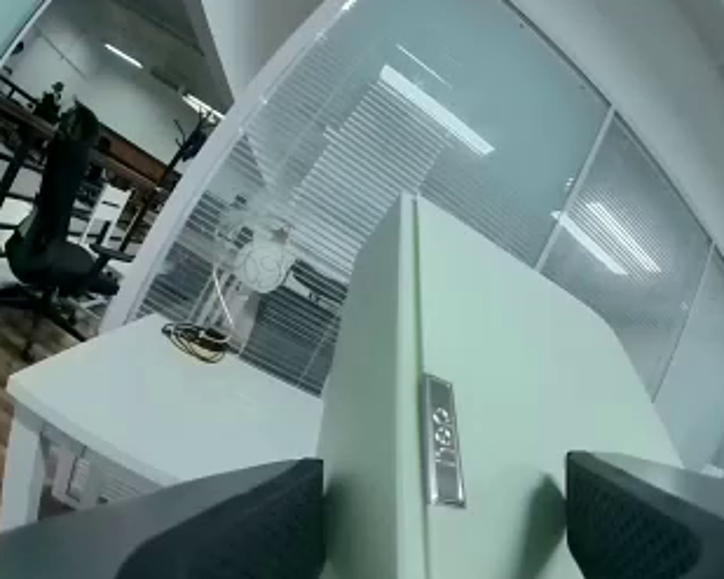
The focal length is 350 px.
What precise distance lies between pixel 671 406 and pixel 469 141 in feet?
5.41

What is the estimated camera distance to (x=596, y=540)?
2.33 inches

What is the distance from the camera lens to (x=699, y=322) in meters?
1.31

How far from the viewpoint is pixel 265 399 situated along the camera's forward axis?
828 mm

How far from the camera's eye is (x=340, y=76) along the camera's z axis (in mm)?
973

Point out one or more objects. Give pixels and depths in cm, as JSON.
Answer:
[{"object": "board", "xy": [469, 394], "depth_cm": 9.1}]

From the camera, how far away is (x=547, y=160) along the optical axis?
3.596ft

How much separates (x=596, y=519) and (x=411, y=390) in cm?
5.4

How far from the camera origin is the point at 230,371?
86.6 cm

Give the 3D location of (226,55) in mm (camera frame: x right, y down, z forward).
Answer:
(-1003, -1596, 2215)

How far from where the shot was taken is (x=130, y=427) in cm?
45.9

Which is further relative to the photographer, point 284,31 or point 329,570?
point 284,31

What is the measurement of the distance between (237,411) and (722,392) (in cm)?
253.8

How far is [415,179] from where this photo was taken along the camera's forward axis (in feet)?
3.40

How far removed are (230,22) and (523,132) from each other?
202.3 cm

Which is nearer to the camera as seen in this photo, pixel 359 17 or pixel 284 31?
pixel 359 17

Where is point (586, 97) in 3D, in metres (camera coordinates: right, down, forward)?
(0.851, -0.779, 1.107)
